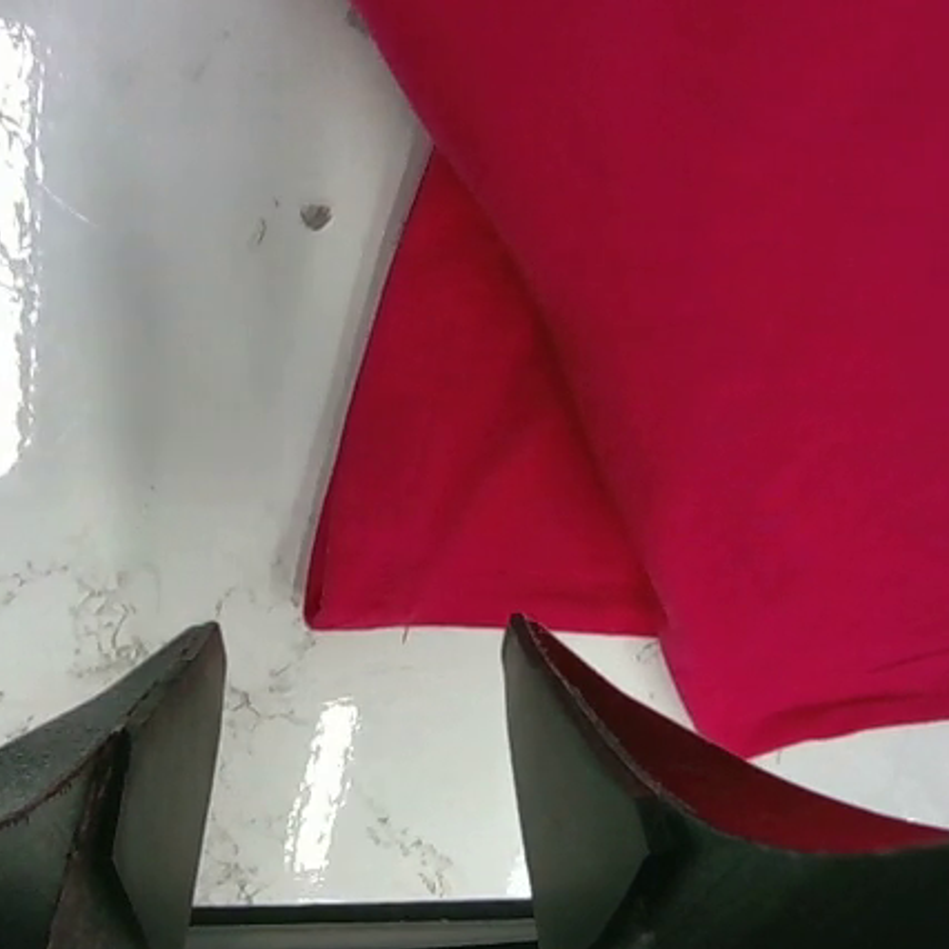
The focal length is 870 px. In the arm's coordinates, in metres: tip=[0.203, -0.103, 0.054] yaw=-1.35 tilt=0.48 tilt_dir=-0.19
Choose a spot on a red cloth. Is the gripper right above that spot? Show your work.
Red cloth: at (778, 216)
Going straight down, the gripper lands at: (319, 538)
Gap right in the image ≈ 0.094 m
Gap up in the image ≈ 0.064 m
Image right, in the arm's axes = (cos(yaw), sin(yaw)) = (cos(-1.35), sin(-1.35)) = (0.219, -0.976)
Image up, in the arm's axes = (-sin(yaw), cos(yaw)) = (0.976, 0.219)
Move = gap right · image right + gap up · image up = 0.094 · (0.219, -0.976) + 0.064 · (0.976, 0.219) = (0.083, -0.078) m
Goal = tip + move = (0.203, -0.103) + (0.083, -0.078) = (0.286, -0.181) m
Length of the move = √(0.083² + (-0.078)²) = 0.114 m
Lined up (within 0.02 m)? 0.114 ≥ 0.02, so no
